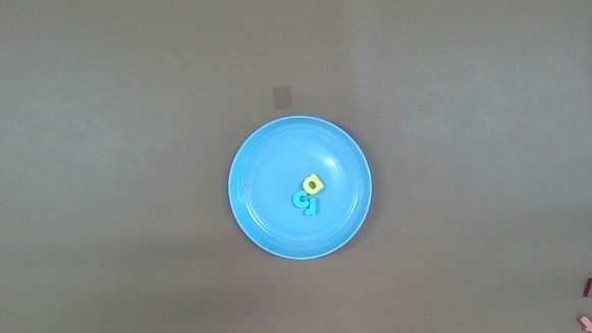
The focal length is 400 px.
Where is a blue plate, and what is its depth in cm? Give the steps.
Location: (293, 148)
Edges: (249, 137), (350, 238)
Size in the image = sqrt((350 - 249)^2 + (238 - 137)^2) = 143 px
Real size ≈ 19.7 cm
Depth = focal length * real size / size in the image = 400 * 19.7 / 143 = 55.1 cm
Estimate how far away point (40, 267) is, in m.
0.605
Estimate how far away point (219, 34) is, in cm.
54.4
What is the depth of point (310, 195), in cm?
56.1
